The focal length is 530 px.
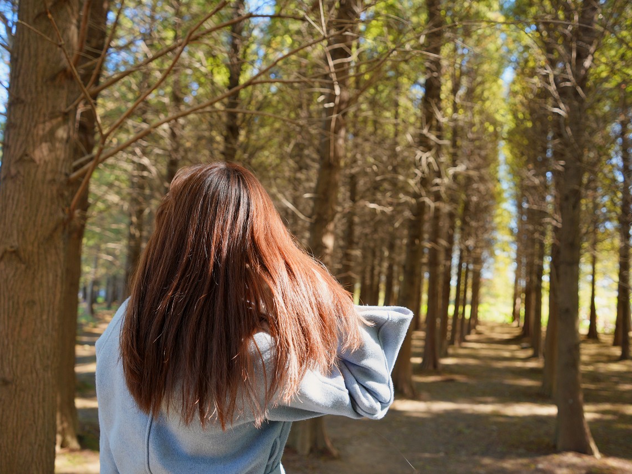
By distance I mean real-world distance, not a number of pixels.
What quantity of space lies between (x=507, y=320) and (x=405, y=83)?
1158 inches

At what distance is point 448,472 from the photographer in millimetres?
7495

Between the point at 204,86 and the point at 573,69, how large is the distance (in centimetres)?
617

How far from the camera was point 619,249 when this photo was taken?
13.4 metres

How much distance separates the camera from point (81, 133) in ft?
22.4

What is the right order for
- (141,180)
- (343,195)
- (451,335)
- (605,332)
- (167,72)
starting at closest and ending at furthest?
1. (167,72)
2. (141,180)
3. (343,195)
4. (451,335)
5. (605,332)

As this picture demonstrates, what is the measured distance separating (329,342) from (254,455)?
335 mm

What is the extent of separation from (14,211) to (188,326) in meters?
2.09

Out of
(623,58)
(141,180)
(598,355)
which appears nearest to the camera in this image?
(623,58)

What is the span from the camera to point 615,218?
7815 mm

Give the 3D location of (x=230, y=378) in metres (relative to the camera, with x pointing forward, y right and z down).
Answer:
(1.18, -0.19, 0.31)

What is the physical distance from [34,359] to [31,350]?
5 cm

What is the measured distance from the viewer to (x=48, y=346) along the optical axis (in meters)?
2.86

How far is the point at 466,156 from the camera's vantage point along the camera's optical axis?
49.5 feet

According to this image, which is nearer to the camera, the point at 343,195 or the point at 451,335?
the point at 343,195

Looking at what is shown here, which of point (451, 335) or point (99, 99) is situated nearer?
point (99, 99)

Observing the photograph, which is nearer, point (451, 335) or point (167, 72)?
point (167, 72)

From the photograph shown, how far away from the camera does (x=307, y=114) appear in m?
8.31

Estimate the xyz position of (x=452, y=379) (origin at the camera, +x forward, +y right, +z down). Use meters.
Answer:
(13.81, 3.59, 3.75)

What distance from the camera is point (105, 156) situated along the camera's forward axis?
2757 mm

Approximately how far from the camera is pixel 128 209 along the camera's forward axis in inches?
466

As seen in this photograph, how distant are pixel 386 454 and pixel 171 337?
778 cm

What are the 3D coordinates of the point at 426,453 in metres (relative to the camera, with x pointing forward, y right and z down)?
(8.36, 1.76, 3.43)
